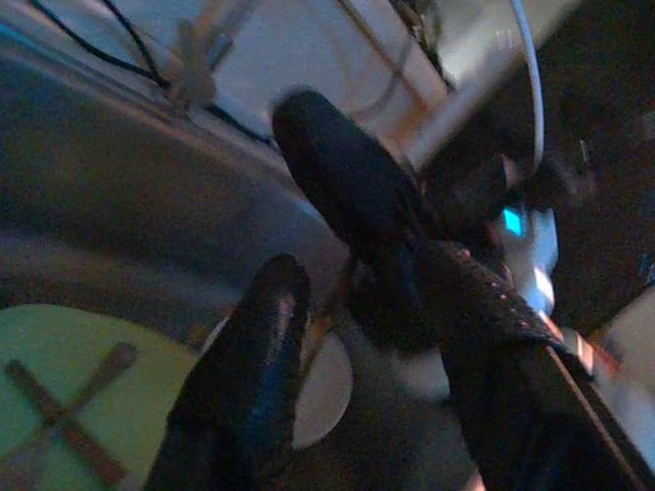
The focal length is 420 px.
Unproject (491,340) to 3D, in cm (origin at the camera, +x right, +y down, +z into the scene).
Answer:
(2.5, 1.5, 6.5)

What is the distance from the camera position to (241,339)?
0.069m

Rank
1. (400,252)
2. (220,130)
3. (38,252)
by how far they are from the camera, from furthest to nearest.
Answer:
(220,130) > (38,252) > (400,252)

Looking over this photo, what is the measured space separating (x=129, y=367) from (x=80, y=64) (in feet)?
0.824

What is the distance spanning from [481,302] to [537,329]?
10mm

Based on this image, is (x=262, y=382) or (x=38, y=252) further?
(x=38, y=252)

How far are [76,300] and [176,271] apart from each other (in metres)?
0.112

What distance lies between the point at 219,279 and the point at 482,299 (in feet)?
1.549

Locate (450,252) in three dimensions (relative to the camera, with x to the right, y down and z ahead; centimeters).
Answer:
(2.7, 0.1, 9.3)

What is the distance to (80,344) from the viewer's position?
0.324m

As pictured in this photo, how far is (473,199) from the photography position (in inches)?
7.46

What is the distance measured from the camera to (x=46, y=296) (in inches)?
14.19

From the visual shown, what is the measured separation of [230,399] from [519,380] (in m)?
0.042

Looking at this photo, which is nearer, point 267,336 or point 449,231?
point 267,336

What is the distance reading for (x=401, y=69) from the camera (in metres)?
0.551

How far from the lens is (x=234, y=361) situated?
2.58 inches

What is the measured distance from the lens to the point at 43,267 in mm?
375

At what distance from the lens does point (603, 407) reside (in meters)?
0.058

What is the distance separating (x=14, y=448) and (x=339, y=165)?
0.896 feet

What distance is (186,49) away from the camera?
0.361 m

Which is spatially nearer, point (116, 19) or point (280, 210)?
point (116, 19)

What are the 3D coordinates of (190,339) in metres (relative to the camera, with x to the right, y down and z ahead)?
(-0.146, 0.096, 0.429)

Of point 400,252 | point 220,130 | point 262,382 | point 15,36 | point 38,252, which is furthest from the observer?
point 220,130
